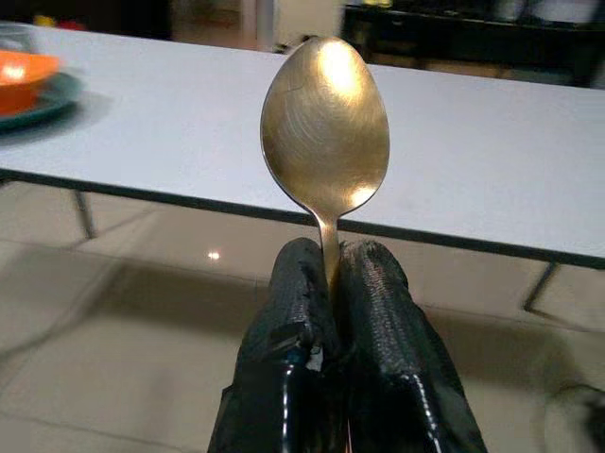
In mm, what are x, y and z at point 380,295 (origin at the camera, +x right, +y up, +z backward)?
(15, -14, -71)

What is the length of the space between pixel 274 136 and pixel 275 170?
1.2 centimetres

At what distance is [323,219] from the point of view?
0.110 meters

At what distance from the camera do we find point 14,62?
0.511 m

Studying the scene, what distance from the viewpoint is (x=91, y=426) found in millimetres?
816

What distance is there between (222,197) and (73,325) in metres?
0.860

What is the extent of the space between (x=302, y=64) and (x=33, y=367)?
3.543 feet

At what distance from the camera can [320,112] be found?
113mm

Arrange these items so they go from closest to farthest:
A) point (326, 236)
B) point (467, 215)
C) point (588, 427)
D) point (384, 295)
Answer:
point (384, 295) → point (326, 236) → point (467, 215) → point (588, 427)

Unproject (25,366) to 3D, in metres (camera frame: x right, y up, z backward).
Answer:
(-0.653, -0.342, -0.901)

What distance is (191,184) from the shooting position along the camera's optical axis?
0.375m

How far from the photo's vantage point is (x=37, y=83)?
1.536 feet

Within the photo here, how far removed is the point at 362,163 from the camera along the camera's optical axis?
4.51 inches

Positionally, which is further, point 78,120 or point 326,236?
point 78,120

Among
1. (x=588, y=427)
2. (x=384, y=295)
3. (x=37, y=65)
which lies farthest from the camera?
(x=588, y=427)

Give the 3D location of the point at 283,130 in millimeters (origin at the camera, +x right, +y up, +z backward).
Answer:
(-6, 27, -114)

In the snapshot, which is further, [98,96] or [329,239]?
[98,96]

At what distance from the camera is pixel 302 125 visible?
0.373ft

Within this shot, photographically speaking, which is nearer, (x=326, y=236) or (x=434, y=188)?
(x=326, y=236)

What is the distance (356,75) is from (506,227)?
29.3cm

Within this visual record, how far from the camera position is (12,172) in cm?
38.4

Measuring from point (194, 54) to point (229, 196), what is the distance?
0.598 m

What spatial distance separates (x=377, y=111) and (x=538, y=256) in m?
0.290
